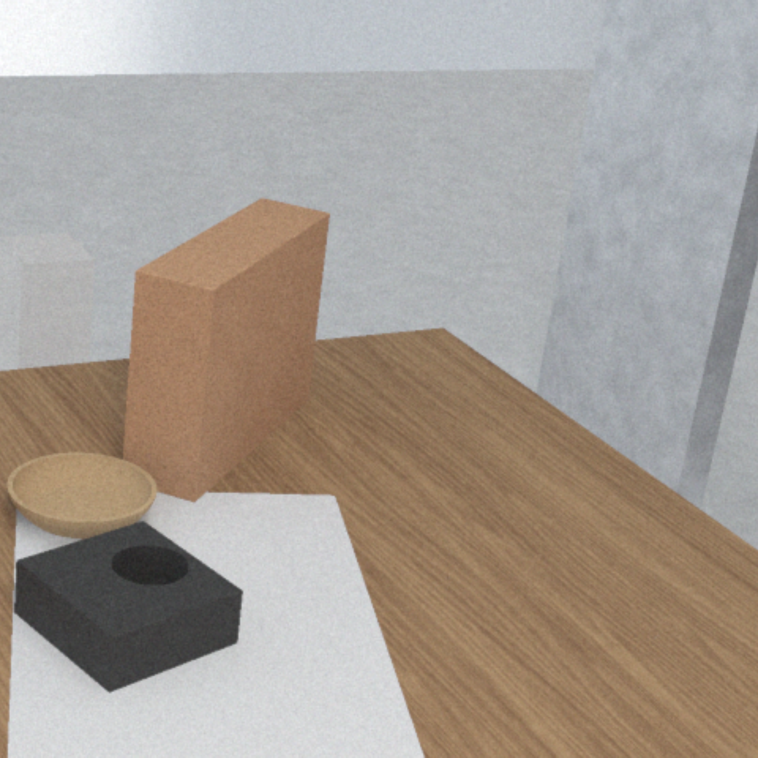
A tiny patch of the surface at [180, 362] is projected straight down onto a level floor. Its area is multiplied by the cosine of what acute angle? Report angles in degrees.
90
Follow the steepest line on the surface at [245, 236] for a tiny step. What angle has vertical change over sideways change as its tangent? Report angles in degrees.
0
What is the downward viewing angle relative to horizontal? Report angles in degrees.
23
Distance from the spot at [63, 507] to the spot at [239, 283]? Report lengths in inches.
7
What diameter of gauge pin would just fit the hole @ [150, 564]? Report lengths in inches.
2
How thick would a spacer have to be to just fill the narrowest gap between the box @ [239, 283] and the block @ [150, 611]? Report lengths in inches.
4
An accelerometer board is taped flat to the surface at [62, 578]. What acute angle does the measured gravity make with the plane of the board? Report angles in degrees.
90
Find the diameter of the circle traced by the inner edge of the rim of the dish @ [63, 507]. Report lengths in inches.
3
